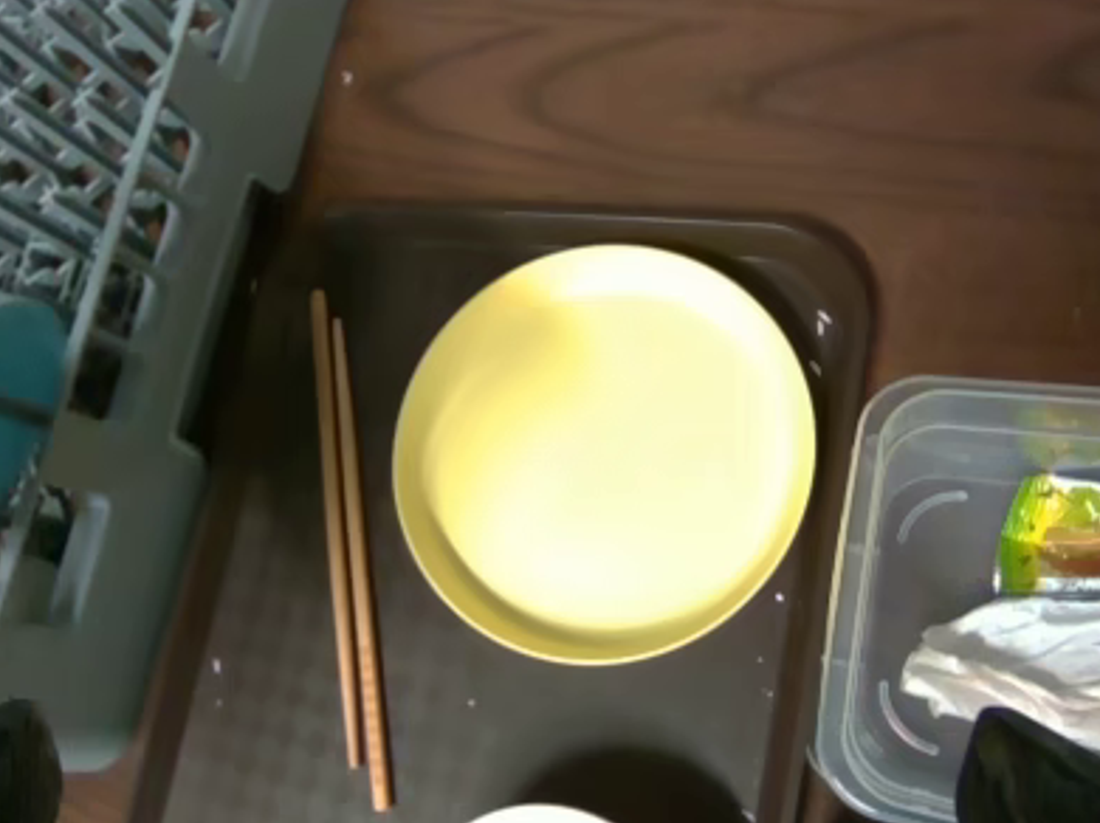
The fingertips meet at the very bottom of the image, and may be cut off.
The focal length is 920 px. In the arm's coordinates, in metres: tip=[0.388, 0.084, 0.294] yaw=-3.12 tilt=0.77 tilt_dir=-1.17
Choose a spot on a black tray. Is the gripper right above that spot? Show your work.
Black tray: pixel (658, 745)
Spot straight below the gripper: (755, 729)
Gap right in the image ≈ -0.039 m
Gap up in the image ≈ -0.007 m
Image right, in the arm's axes = (cos(yaw), sin(yaw)) = (cos(-3.12), sin(-3.12)) = (-1.000, -0.022)
Image up, in the arm's axes = (-sin(yaw), cos(yaw)) = (0.022, -1.000)
Move = gap right · image right + gap up · image up = -0.039 · (-1.000, -0.022) + (-0.007) · (0.022, -1.000) = (0.039, 0.008) m
Goal = tip + move = (0.388, 0.084) + (0.039, 0.008) = (0.427, 0.092) m
Length of the move = √(0.039² + 0.008²) = 0.040 m
Lined up (within 0.02 m)? 0.040 ≥ 0.02, so no
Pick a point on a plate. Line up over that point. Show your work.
Plate: pixel (602, 452)
Spot straight below the gripper: (755, 729)
Gap right in the image ≈ -0.058 m
Gap up in the image ≈ 0.119 m
Image right, in the arm's axes = (cos(yaw), sin(yaw)) = (cos(-3.12), sin(-3.12)) = (-1.000, -0.022)
Image up, in the arm's axes = (-sin(yaw), cos(yaw)) = (0.022, -1.000)
Move = gap right · image right + gap up · image up = -0.058 · (-1.000, -0.022) + 0.119 · (0.022, -1.000) = (0.061, -0.118) m
Goal = tip + move = (0.388, 0.084) + (0.061, -0.118) = (0.449, -0.034) m
Length of the move = √(0.061² + (-0.118)²) = 0.133 m
Lined up before the move (within 0.02 m)? 0.133 ≥ 0.02, so no
